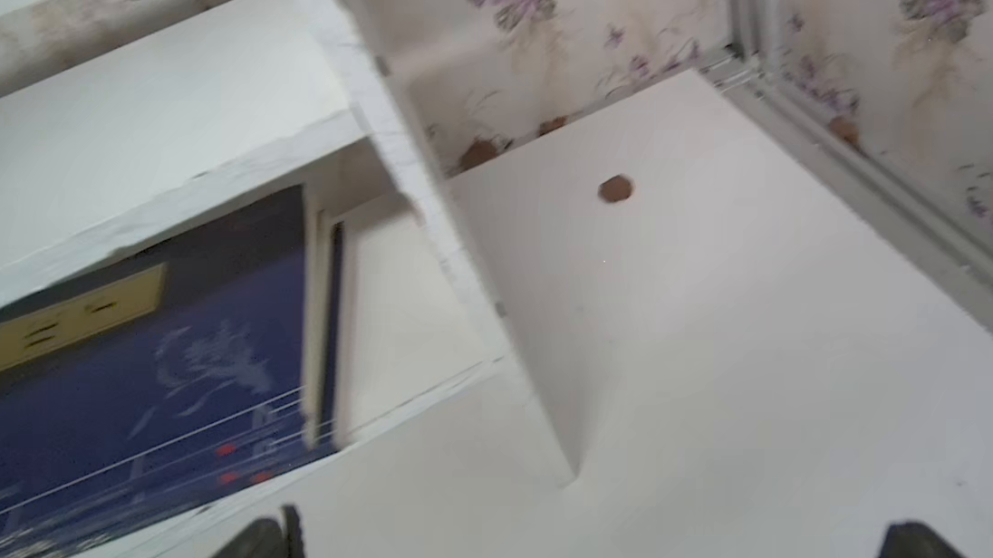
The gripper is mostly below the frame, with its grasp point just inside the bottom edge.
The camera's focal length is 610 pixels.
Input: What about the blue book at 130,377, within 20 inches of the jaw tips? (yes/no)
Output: yes
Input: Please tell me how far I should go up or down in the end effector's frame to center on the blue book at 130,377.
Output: down by 3.7 inches
